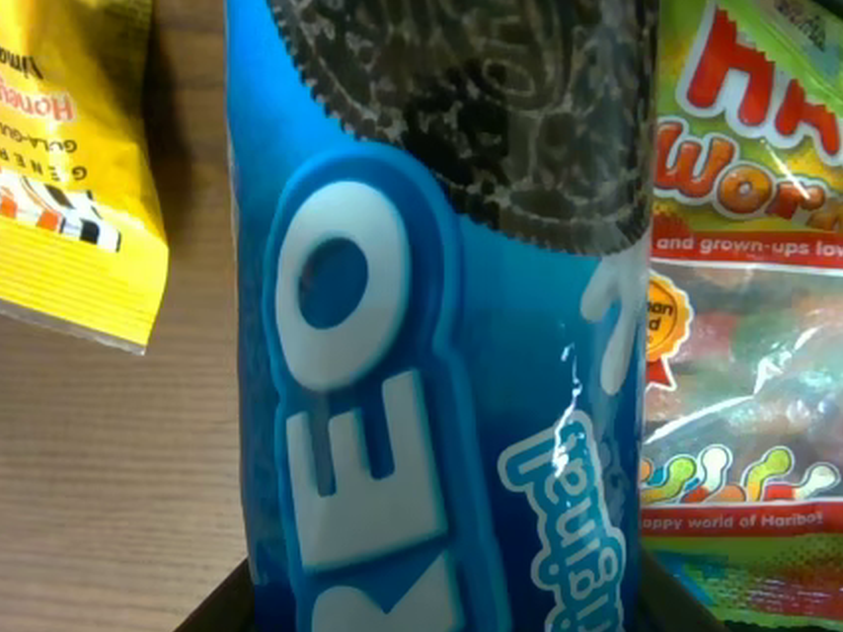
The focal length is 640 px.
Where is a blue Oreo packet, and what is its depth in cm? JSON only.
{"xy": [441, 133], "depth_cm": 5.4}
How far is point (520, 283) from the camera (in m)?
0.056
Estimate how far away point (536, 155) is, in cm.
5.5
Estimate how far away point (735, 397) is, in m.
0.150
